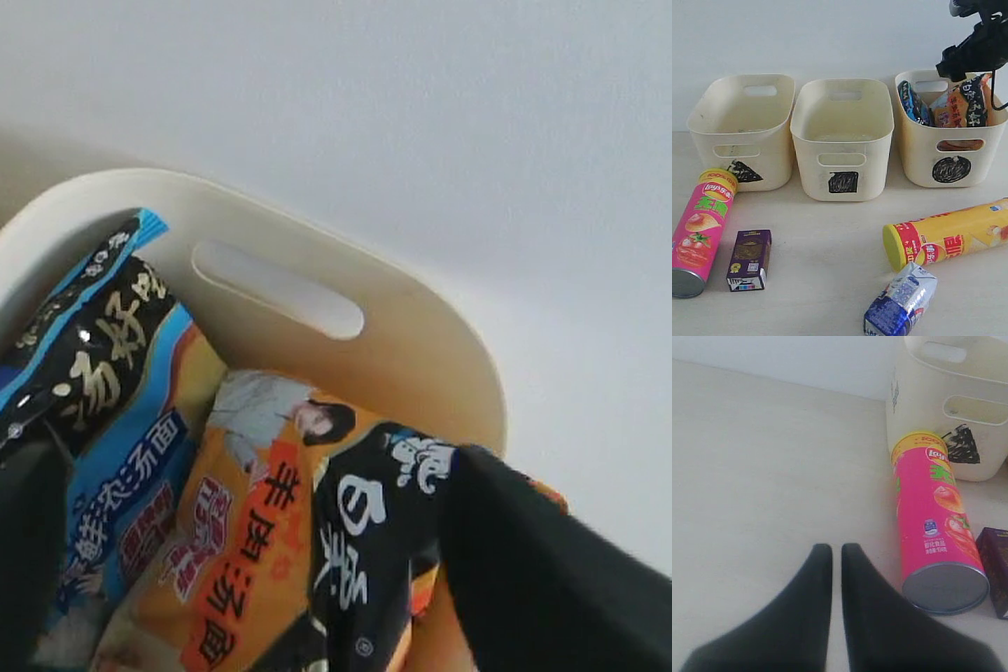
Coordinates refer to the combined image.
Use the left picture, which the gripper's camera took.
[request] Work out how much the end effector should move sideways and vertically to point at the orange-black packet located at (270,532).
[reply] Right 0.3 centimeters, down 6.9 centimeters
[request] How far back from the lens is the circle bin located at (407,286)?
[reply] About 24.6 centimeters
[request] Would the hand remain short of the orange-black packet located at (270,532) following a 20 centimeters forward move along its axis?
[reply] No
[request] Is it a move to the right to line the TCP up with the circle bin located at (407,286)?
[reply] Yes
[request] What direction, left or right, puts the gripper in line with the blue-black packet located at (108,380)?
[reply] Left
